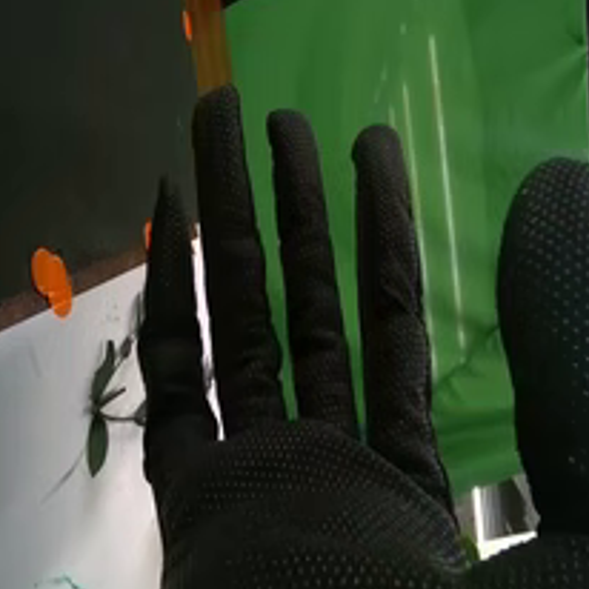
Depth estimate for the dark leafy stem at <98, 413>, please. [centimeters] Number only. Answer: 17.2
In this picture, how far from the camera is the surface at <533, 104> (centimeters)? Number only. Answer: 116.8
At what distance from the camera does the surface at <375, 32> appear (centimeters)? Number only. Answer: 116.5
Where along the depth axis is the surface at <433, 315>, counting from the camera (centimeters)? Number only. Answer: 128.7
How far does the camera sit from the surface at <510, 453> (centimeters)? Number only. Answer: 125.4
